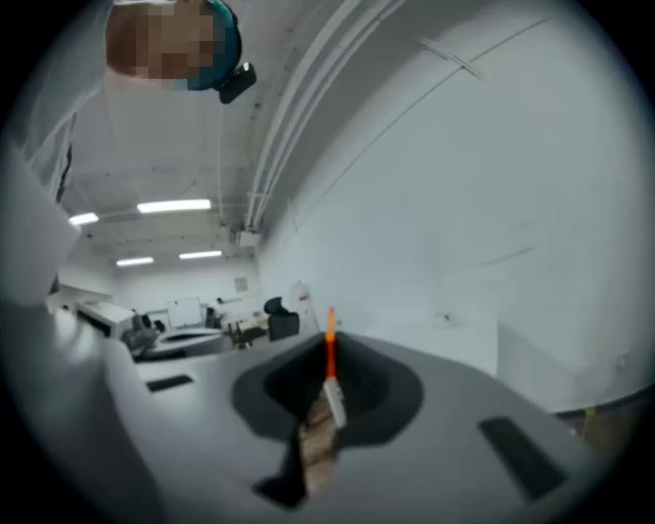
Camera-to-point (374, 239) range? Report lengths in feet. Digits only.
3.8
Is point (257, 246) nearer the camera than point (306, 236) is?
No
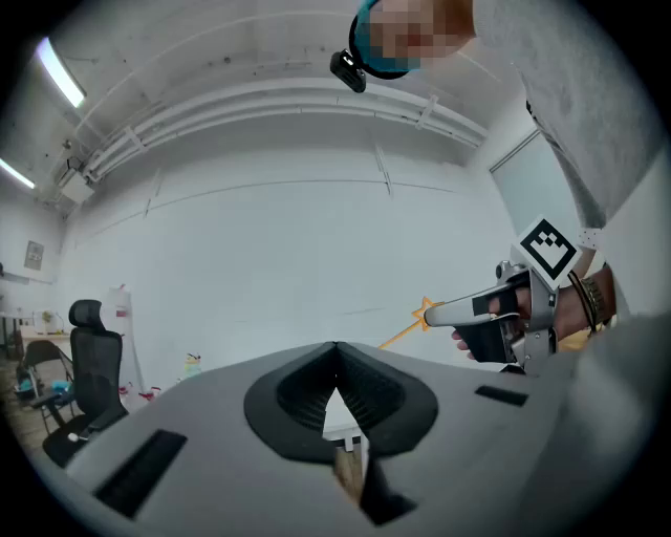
Camera-to-point (200, 167) range? Report lengths in feet. Digits only.
3.9
Is point (351, 207) nearer the camera than point (277, 293) is?
No
